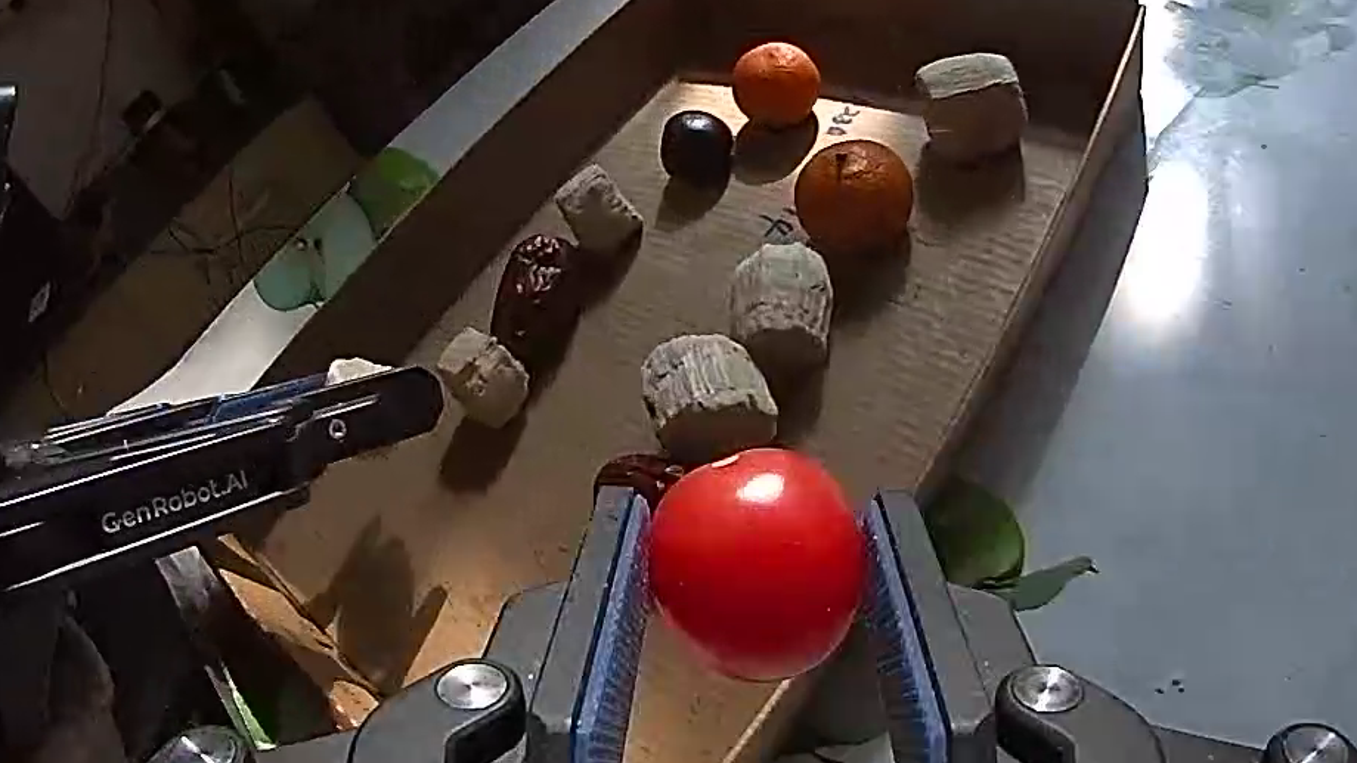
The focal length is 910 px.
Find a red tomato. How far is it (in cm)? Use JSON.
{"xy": [755, 540], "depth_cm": 11.2}
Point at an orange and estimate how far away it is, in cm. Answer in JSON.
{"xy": [852, 195], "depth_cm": 25.6}
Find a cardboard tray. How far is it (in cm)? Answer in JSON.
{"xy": [409, 548], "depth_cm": 25.2}
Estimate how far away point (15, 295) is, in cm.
139.8
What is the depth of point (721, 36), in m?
0.383
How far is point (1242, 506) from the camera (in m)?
0.186
